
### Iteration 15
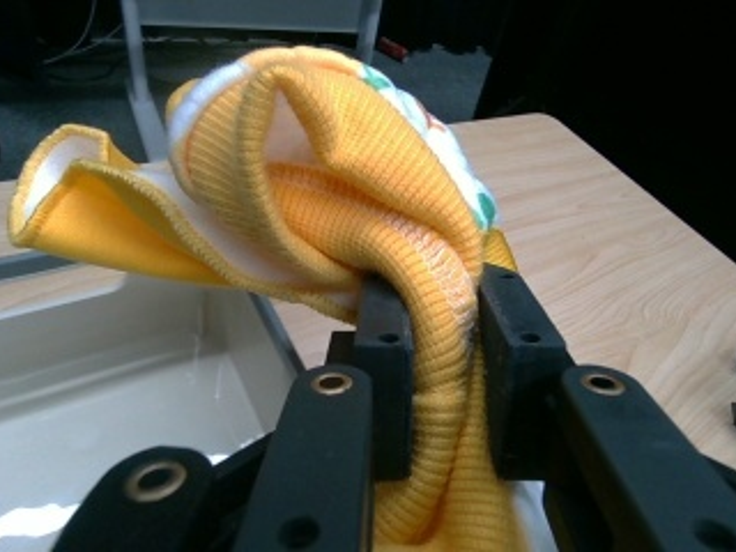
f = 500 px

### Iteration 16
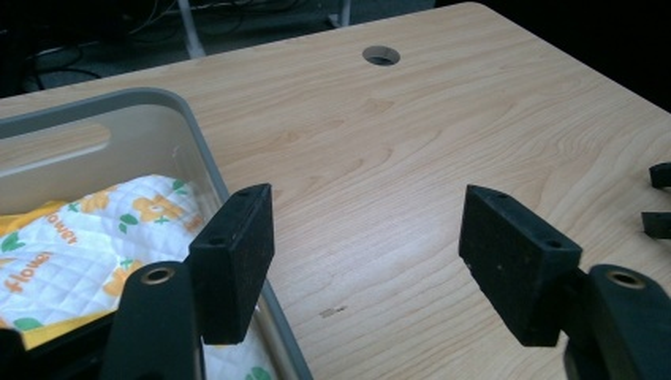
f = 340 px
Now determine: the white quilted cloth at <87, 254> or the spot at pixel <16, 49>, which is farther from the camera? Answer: The spot at pixel <16, 49>, it's more distant.
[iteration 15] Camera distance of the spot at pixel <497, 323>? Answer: It's 8.3 centimetres away.
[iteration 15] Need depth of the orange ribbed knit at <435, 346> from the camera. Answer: Estimated at 9.0 centimetres.
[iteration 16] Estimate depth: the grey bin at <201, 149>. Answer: 20.2 centimetres.
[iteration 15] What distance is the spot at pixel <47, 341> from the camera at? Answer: Around 27.8 centimetres.
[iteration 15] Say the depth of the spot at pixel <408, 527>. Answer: Close to 8.8 centimetres.
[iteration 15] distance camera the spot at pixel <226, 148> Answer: The spot at pixel <226, 148> sits about 9.1 centimetres away.
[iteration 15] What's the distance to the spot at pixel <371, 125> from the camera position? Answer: Somewhere near 9.0 centimetres.
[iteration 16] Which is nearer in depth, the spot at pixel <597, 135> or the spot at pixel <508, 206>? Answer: The spot at pixel <508, 206> is closer.
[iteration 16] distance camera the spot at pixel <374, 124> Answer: 36.1 centimetres from the camera.
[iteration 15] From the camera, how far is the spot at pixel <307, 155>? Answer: Depth: 9.5 centimetres.
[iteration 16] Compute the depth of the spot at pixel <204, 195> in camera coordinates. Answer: It's roughly 24.2 centimetres from the lens.
